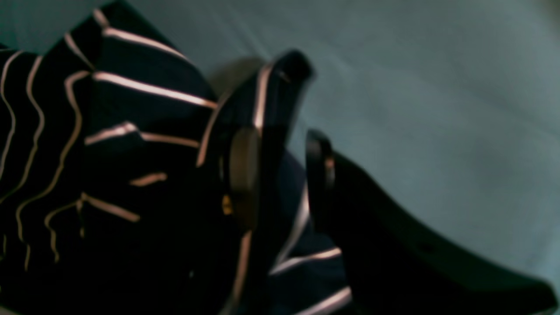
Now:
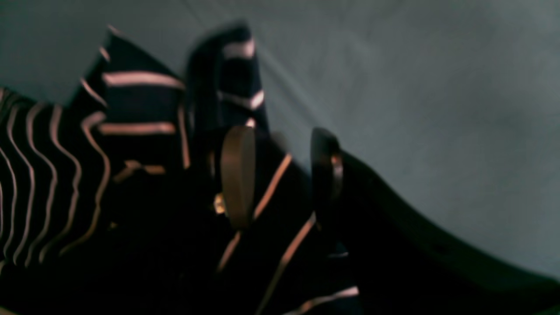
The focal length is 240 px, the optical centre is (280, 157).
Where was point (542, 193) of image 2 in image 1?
[453, 193]
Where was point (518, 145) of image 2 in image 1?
[445, 157]
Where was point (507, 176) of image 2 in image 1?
[434, 178]
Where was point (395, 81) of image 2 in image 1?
[372, 92]
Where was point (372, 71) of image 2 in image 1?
[356, 80]
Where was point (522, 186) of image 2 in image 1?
[442, 186]
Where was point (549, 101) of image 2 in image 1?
[471, 129]
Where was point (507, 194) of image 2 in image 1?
[432, 191]
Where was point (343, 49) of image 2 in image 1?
[336, 56]
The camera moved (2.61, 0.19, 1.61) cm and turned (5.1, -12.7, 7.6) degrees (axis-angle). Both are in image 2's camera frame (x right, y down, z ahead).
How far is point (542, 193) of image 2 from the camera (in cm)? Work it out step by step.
In image 1: (453, 193)
Lens distortion: too large to triangulate
Depth: about 10.8 cm
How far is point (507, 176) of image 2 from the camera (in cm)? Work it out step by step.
In image 1: (434, 178)
Lens distortion: small
With the camera's turn undone = (434, 178) rotated by (-5.1, 12.7, -7.6) degrees = (529, 177)
Shift in x = 529 - 507 = 22 px
Pixels from centre = 529 - 280 = 249 px
Depth = (focal length * move right - pixels from centre * move ahead) / shift = (240 * 2.61 - 249 * 1.61) / 22 = (626.4 - 400.89) / 22 = 225.51 / 22 = 10.3 cm
